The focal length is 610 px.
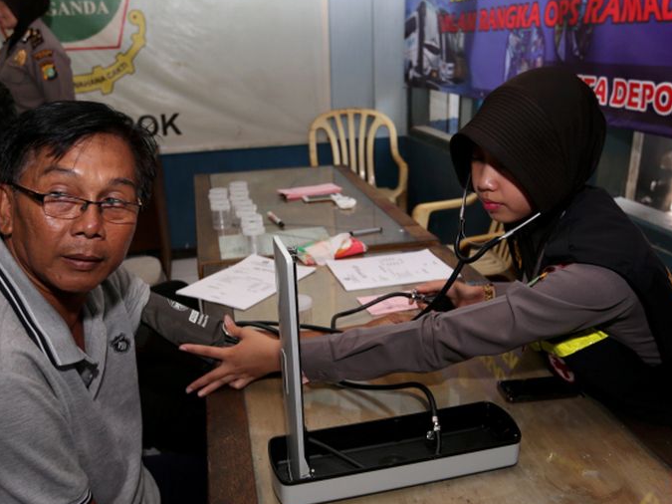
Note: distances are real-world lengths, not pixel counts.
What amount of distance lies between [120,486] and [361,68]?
3.65 m

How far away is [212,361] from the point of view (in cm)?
135

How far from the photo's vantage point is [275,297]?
1.53 meters

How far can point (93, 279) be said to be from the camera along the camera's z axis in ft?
2.96

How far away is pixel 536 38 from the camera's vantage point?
262 cm

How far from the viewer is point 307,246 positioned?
74.9 inches

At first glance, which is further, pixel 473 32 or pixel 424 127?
pixel 424 127

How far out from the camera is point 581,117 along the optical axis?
1.08m

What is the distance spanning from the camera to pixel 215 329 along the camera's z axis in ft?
4.28

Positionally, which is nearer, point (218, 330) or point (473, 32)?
point (218, 330)

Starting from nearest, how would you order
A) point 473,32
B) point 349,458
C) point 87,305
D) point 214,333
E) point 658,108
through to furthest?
point 349,458 < point 87,305 < point 214,333 < point 658,108 < point 473,32

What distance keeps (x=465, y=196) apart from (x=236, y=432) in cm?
71

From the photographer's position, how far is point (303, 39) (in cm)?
407

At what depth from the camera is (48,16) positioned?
3726mm

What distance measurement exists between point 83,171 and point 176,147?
334cm

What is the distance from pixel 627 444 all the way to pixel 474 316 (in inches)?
11.9

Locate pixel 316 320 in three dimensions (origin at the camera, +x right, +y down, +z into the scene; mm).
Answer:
(-46, 156, 1391)

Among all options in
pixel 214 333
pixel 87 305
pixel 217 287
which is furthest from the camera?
pixel 217 287

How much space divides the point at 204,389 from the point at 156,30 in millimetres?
3308

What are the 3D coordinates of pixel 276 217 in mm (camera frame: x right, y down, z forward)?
(-226, -126, 2312)

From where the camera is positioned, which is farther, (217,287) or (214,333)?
(217,287)

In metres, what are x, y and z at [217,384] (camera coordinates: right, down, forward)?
(-0.22, 0.25, 1.12)

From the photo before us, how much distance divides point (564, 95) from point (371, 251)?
0.90 meters
